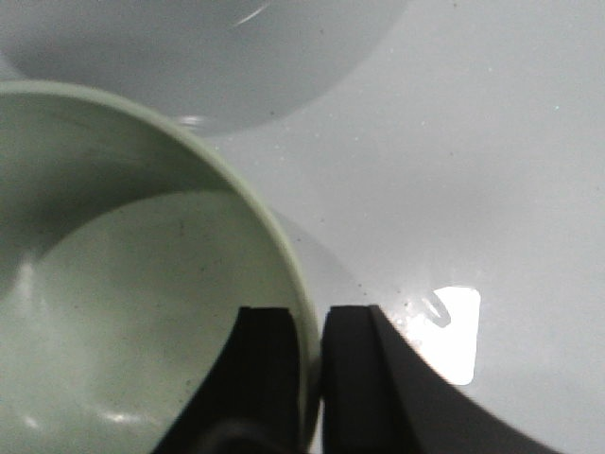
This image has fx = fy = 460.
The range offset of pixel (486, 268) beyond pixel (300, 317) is 3.3 centimeters.
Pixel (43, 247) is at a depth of 15.1 centimeters.
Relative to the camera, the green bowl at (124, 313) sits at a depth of 15.3 centimeters.
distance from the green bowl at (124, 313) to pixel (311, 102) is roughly 9.4 centimeters
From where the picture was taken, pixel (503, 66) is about 15.4 centimeters away.
